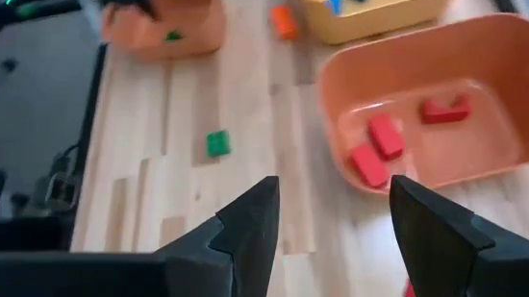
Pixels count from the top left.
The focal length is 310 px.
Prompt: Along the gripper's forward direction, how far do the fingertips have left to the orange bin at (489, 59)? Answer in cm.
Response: 34.6 cm

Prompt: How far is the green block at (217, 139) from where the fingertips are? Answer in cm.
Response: 39.3 cm

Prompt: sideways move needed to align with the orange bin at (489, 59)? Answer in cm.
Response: 25.1 cm to the right

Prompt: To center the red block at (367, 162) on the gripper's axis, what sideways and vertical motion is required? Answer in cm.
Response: 7.8 cm to the right and 12.1 cm down

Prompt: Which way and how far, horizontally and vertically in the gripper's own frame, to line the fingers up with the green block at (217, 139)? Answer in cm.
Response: 13.9 cm to the left and 11.3 cm down

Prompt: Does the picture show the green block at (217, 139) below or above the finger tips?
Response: above

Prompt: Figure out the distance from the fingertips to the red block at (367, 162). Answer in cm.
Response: 31.7 cm

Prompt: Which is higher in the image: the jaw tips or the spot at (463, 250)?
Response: the jaw tips

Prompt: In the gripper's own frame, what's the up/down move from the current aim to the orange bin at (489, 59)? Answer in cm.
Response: 0.9 cm up

